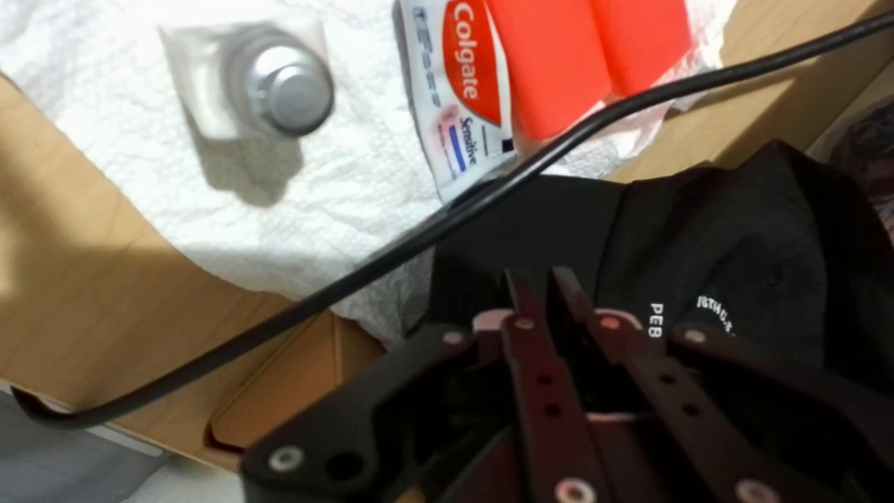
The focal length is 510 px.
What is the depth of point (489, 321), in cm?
14.2
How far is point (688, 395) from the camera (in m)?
0.094
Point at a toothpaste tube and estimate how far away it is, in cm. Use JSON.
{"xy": [455, 56], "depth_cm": 17.3}
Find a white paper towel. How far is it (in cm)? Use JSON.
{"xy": [277, 215], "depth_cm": 17.8}
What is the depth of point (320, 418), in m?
0.093
